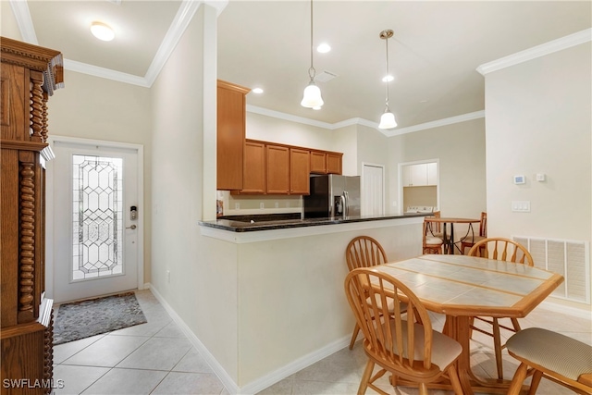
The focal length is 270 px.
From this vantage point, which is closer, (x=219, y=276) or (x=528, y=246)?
(x=219, y=276)

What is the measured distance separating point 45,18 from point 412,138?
6.14m

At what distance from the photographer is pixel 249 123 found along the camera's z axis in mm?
4914

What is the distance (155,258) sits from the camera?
11.4 ft

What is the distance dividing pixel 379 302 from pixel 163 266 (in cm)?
250

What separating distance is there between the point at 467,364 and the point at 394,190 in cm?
486

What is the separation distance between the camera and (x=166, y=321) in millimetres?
2732

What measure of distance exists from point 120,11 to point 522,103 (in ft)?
14.4

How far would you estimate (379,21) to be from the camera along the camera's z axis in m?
2.58

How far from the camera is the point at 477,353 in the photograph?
83.9 inches

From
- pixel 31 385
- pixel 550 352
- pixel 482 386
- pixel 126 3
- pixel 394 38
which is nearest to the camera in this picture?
pixel 31 385

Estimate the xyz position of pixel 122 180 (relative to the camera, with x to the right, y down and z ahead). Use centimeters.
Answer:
(-238, -23, 364)

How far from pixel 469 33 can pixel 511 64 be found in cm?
96

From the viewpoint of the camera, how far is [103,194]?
11.5 ft

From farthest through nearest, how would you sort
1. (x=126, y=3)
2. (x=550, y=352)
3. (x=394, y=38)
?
(x=394, y=38) → (x=126, y=3) → (x=550, y=352)

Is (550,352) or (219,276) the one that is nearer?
(550,352)

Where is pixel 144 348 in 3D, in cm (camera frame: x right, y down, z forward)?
(-128, 128, 225)

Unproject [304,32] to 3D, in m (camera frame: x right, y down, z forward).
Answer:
(0.09, -1.71, 2.75)

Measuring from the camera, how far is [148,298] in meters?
3.39

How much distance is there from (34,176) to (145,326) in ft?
7.05

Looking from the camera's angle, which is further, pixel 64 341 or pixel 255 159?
pixel 255 159

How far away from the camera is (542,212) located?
3.06 metres

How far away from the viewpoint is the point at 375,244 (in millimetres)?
2535
